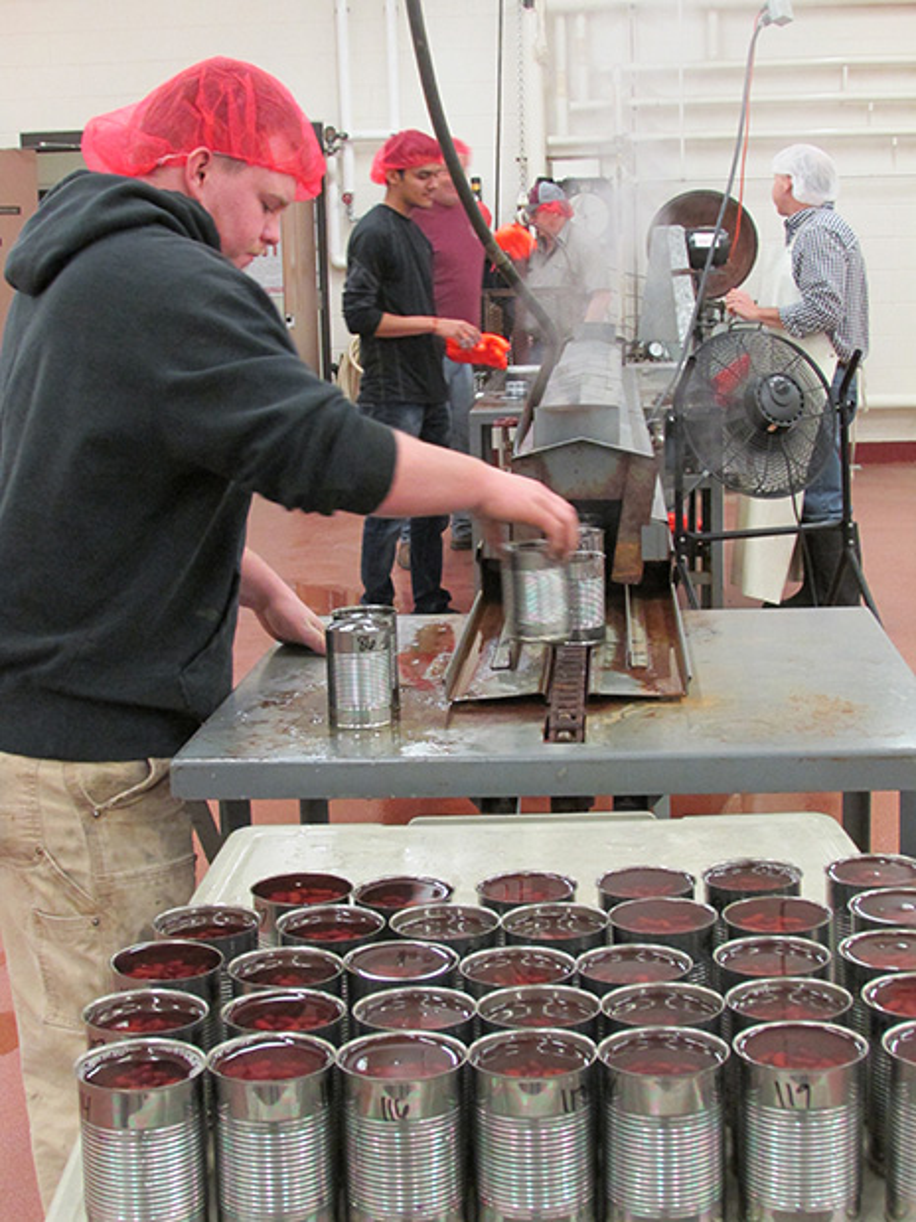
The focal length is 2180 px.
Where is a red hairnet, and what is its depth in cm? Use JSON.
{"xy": [210, 125], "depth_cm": 270.4}
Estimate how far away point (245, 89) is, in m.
2.68
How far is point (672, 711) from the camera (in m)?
2.99
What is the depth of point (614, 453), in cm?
346.8
